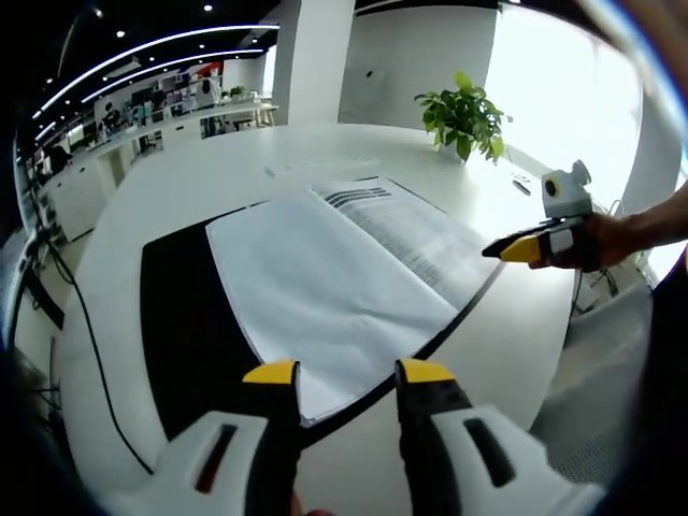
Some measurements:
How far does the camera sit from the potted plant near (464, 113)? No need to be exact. The camera's distance to the potted plant near (464, 113) comes out to 0.62 metres.
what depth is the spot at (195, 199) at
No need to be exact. From where the picture was taken, the spot at (195, 199) is about 0.34 metres away.
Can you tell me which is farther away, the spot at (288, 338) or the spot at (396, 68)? In terms of distance to the camera, between the spot at (288, 338) and the spot at (396, 68) the larger belongs to the spot at (396, 68).
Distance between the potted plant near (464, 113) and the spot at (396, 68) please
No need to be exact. Measured point to point, the potted plant near (464, 113) and the spot at (396, 68) are 2.54 metres apart.
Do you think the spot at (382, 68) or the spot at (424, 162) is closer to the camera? From the camera's viewpoint, the closer of the spot at (382, 68) and the spot at (424, 162) is the spot at (424, 162).
